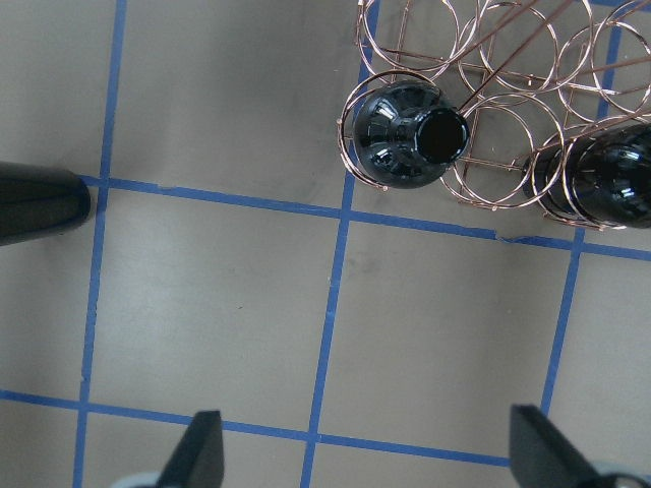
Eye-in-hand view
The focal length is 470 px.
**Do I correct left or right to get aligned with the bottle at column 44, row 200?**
Left

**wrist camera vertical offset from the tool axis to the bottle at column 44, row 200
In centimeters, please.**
Up 6.7 centimeters

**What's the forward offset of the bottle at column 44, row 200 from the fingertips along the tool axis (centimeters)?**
24.8 centimeters

